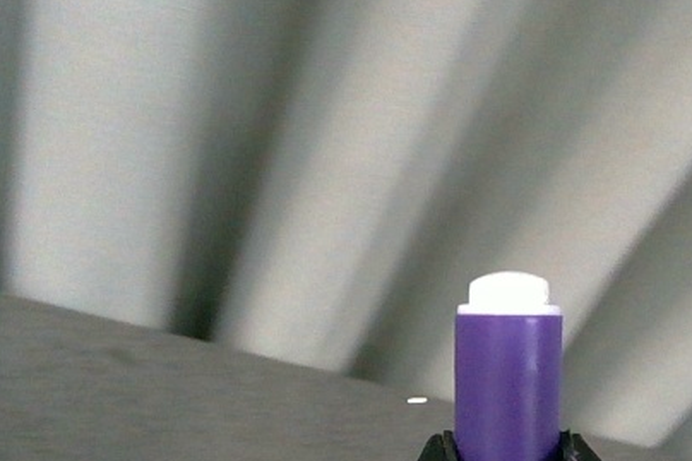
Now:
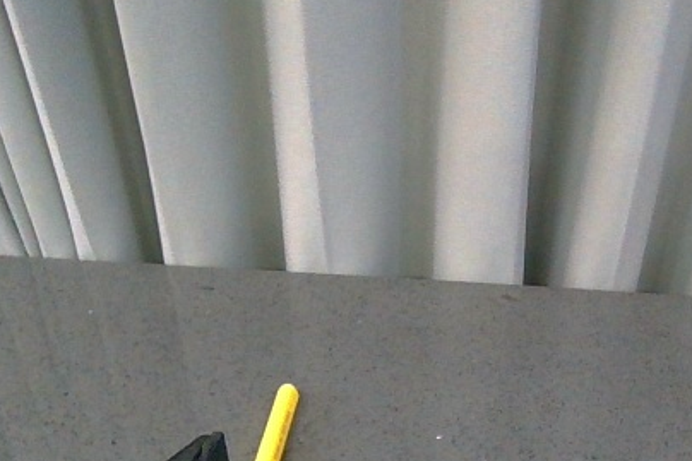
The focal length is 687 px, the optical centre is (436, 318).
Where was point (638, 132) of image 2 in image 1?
[393, 145]
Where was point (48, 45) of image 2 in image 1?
out of view
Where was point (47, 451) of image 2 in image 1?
out of view
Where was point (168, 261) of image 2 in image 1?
out of view
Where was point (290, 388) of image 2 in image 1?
out of view
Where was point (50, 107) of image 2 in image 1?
out of view
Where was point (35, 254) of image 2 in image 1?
out of view
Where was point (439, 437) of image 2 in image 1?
out of view
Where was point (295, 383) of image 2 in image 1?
out of view
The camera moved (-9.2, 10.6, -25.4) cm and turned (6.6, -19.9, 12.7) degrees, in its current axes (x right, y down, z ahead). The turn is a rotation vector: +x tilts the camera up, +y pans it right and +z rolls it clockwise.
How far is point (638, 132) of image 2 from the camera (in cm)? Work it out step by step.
In image 1: (393, 145)
Lens distortion: small
Without the rotation = (393, 145) rotated by (-6.6, 19.9, -12.7) degrees = (604, 210)
Shift in y = 210 - 132 = 78 px
Pixels from centre = 210 - 318 = -108 px
Depth = (focal length * move down - pixels from centre * move ahead) / shift = (687 * 10.6 - (-108) * (-25.4)) / 78 = (7282.2 - 2743.2) / 78 = 4539 / 78 = 58.2 cm
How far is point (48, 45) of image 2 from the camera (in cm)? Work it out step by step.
In image 1: out of view, so can't triangulate
Depth by eye: about 54.7 cm
